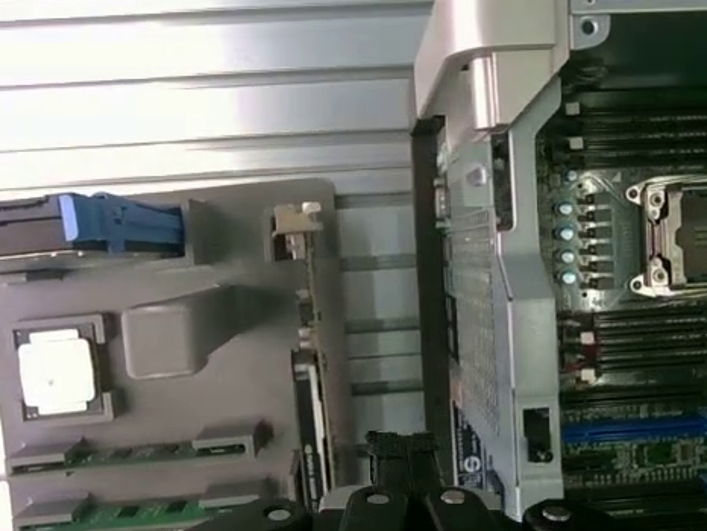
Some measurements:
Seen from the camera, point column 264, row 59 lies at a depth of 38 centimeters.
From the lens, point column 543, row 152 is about 36 centimeters away.
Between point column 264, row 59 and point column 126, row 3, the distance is 9 centimeters.
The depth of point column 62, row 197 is 21 centimeters.
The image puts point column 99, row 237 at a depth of 23 centimeters.
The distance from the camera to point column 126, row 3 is 38 centimeters.
